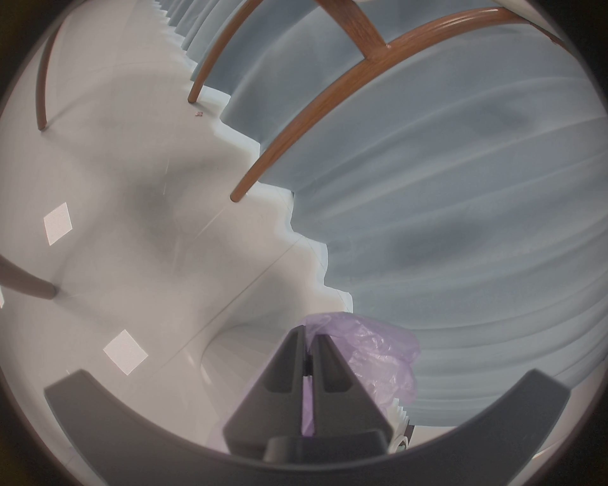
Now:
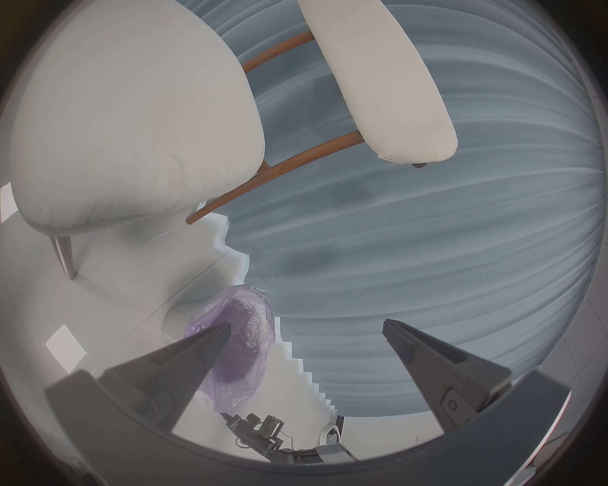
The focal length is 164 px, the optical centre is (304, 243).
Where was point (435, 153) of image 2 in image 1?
out of view
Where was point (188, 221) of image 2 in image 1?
[234, 197]
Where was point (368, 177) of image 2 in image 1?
[507, 97]
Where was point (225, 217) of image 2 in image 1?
[287, 192]
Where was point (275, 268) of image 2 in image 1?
[374, 259]
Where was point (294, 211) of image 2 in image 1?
[409, 155]
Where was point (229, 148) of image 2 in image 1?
out of view
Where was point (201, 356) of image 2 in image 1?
on the gripper
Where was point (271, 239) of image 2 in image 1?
[371, 210]
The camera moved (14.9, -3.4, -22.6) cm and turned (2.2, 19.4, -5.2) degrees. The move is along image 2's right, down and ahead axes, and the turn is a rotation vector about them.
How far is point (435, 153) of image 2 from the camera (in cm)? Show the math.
Match in image 1: out of view, so can't triangulate
Estimated depth ~ 16.5 cm
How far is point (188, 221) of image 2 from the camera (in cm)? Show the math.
Match in image 1: (234, 197)
Lens distortion: too large to triangulate
Estimated depth ~ 51.6 cm
